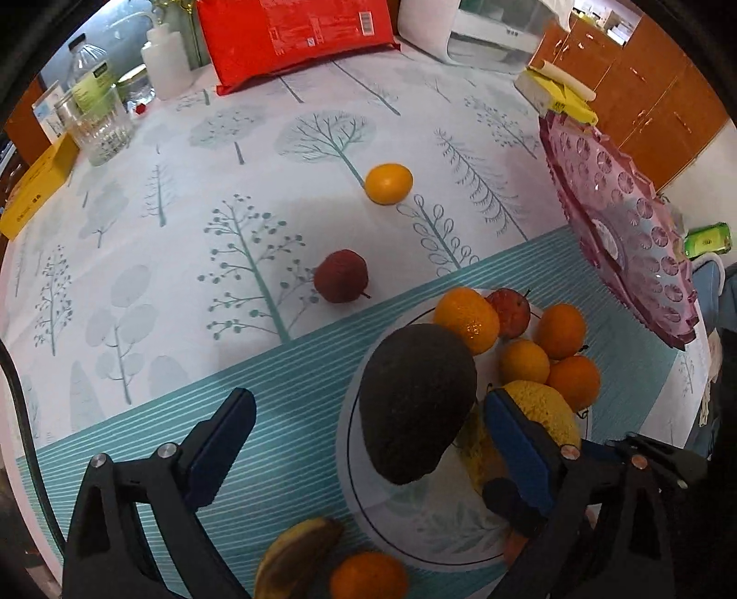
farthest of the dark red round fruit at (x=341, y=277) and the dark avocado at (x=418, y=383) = The dark red round fruit.
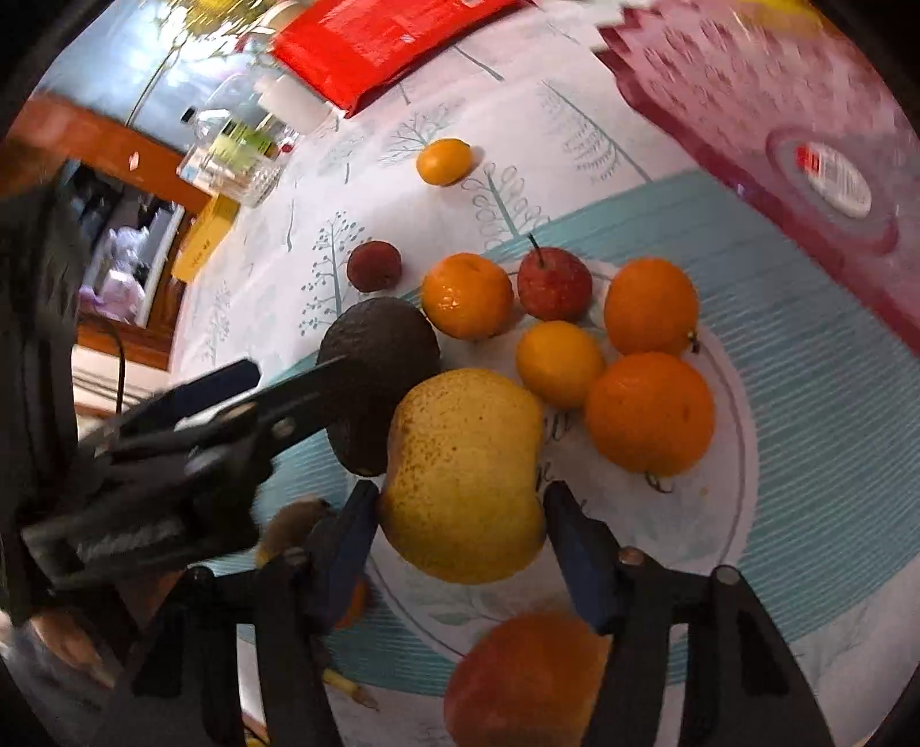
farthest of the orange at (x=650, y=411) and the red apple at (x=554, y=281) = The red apple.
